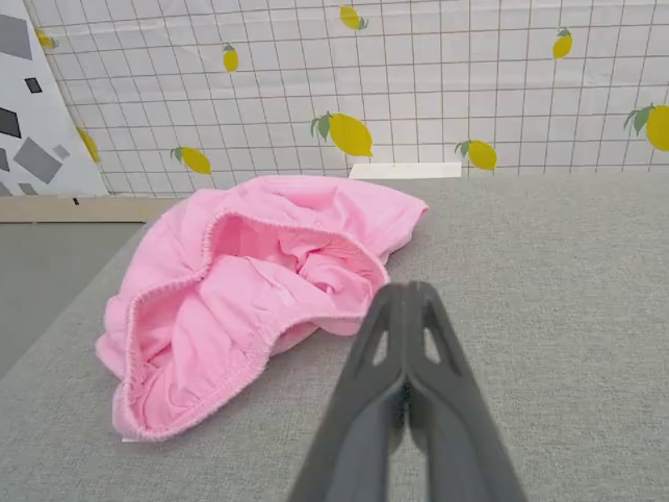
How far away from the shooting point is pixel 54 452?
288 millimetres

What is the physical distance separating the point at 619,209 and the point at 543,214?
0.06 metres

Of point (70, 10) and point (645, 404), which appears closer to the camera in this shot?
point (645, 404)

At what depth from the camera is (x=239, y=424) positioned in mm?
274

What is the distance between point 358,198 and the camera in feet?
1.18

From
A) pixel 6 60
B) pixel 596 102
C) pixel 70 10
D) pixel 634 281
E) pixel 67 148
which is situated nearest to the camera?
pixel 634 281

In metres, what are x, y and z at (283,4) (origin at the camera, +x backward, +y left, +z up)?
(-0.872, 0.084, 0.416)

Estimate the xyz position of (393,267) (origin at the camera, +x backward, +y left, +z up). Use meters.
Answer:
(-0.357, -0.042, -0.011)

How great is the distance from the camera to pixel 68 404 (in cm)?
31.7

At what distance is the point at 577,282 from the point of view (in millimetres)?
313

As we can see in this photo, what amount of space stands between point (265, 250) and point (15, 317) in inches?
36.17

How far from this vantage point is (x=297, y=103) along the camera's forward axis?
969 millimetres

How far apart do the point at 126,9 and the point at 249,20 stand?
223 millimetres

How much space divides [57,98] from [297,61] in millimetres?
504

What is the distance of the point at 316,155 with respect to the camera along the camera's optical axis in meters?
1.03

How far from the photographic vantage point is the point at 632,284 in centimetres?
30.4

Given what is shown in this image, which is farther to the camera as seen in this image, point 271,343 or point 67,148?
point 67,148

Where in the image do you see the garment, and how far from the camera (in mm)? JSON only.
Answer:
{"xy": [249, 291], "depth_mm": 301}
